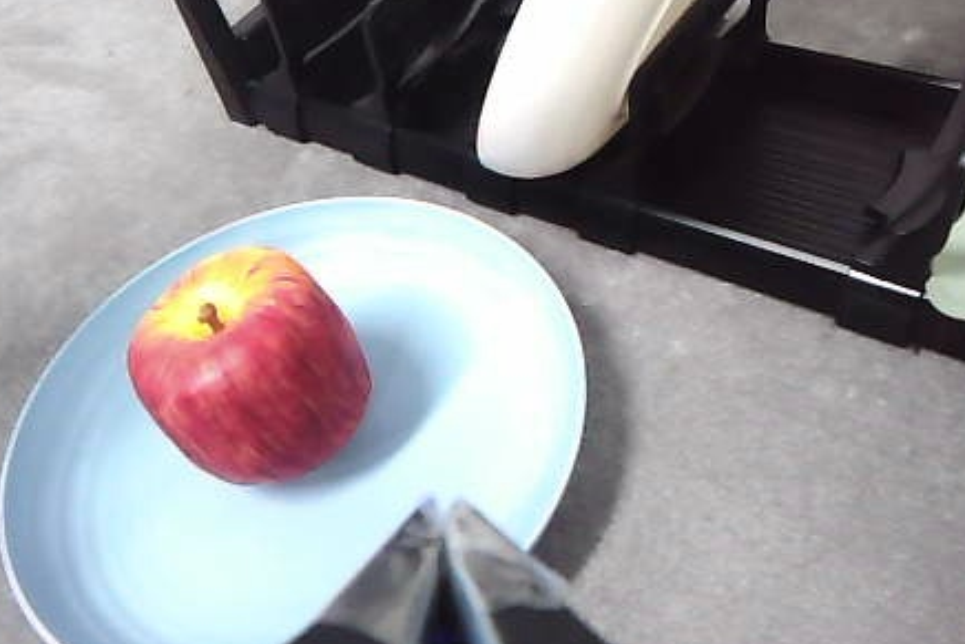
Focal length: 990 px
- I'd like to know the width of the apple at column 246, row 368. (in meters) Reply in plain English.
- The apple at column 246, row 368 measures 0.064 m across.
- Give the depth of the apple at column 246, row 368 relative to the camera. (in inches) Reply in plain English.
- The apple at column 246, row 368 has a depth from the camera of 11.5 in.
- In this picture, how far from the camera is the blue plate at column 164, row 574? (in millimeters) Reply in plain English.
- Relative to the camera, the blue plate at column 164, row 574 sits at a depth of 325 mm.
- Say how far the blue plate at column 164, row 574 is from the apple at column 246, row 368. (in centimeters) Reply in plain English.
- The vector from the blue plate at column 164, row 574 to the apple at column 246, row 368 has a length of 8.2 cm.
